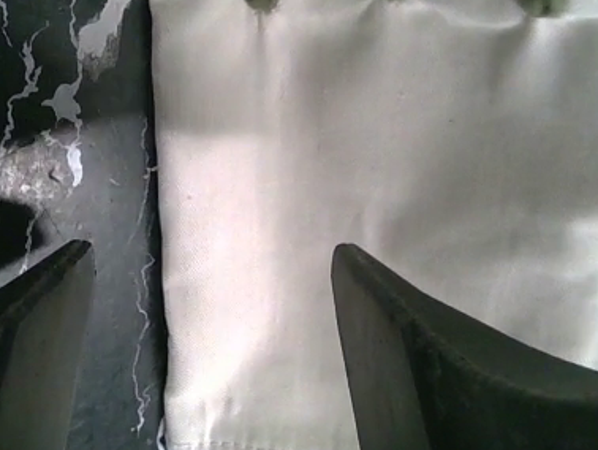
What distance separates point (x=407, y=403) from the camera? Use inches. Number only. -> 3.7
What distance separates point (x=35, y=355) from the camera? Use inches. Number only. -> 3.9
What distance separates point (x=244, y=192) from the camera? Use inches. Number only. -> 7.1
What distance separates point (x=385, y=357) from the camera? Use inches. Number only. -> 4.2
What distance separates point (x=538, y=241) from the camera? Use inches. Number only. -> 6.0
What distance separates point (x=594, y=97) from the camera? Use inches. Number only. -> 5.1
